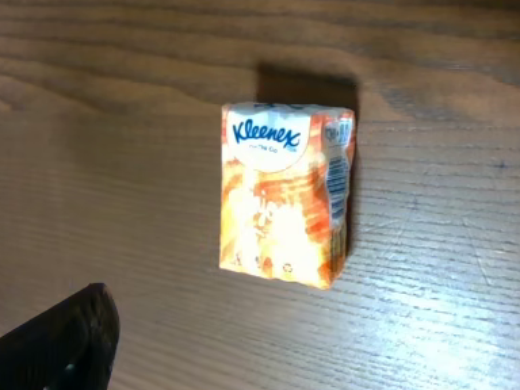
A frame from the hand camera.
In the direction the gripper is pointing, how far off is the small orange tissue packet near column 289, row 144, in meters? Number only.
0.083
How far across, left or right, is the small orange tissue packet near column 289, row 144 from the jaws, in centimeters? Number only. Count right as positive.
-1.4
